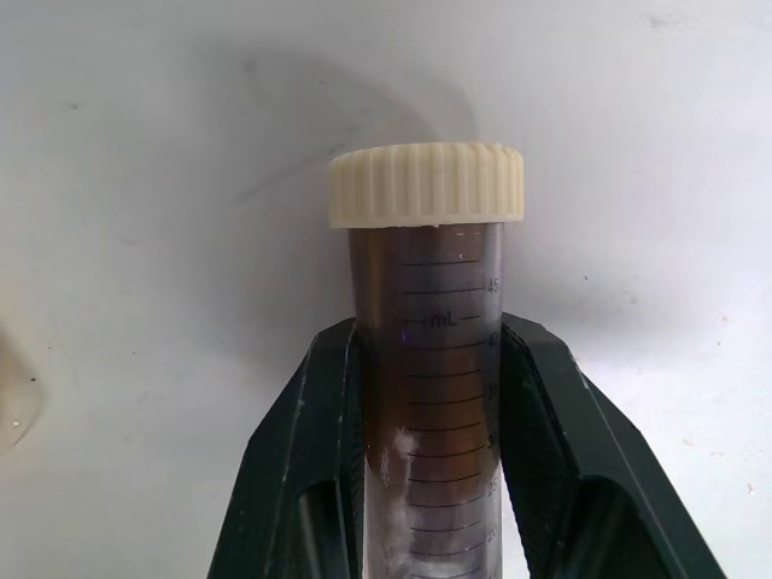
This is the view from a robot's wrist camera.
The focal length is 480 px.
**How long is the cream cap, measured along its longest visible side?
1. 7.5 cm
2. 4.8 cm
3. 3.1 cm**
3

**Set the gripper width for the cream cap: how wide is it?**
1.2 cm

